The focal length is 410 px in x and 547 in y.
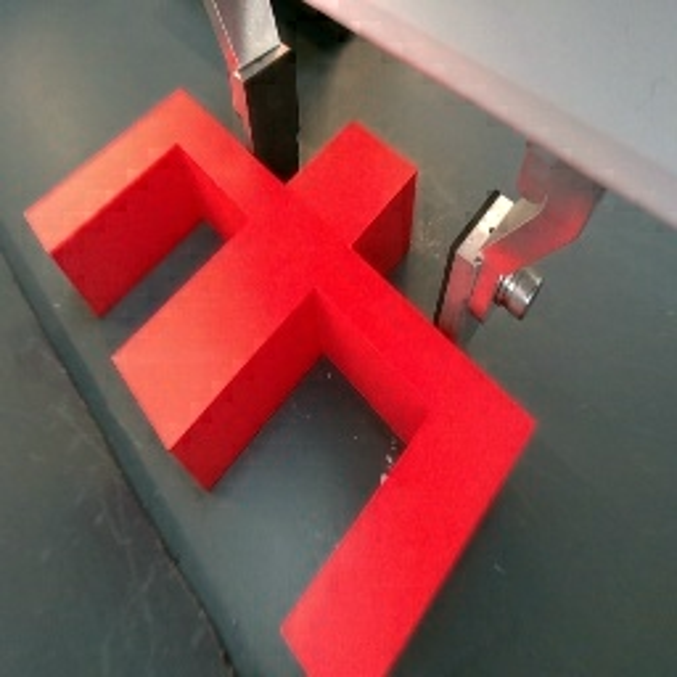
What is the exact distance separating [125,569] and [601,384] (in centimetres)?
15.0

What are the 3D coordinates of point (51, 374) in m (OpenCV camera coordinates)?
(-0.095, 0.009, 0.138)

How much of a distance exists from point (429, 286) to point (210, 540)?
100mm

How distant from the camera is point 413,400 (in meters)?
0.12

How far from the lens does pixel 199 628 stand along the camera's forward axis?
10.6cm

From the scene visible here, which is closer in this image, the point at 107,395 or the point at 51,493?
the point at 51,493

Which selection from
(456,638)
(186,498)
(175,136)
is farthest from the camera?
(175,136)

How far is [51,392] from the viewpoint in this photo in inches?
5.26

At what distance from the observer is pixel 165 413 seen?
0.370 feet

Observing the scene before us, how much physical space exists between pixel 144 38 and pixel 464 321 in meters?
0.23

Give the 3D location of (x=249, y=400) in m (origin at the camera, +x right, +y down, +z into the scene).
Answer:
(-0.024, 0.014, 0.124)

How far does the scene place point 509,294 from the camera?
0.357 feet

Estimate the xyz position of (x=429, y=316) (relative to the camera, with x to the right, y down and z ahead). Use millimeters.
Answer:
(36, -6, 150)

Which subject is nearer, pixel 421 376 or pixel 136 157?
pixel 421 376

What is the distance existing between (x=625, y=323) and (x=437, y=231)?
70 mm

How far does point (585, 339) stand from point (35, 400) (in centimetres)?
18.2

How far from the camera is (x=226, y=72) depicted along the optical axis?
21.7 cm

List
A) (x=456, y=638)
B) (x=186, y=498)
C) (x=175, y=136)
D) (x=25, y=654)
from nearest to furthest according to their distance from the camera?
1. (x=25, y=654)
2. (x=456, y=638)
3. (x=186, y=498)
4. (x=175, y=136)

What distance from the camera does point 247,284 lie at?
12.8cm

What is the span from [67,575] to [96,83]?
202 mm

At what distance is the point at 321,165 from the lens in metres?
0.15

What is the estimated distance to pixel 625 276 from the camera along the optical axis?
0.492 feet
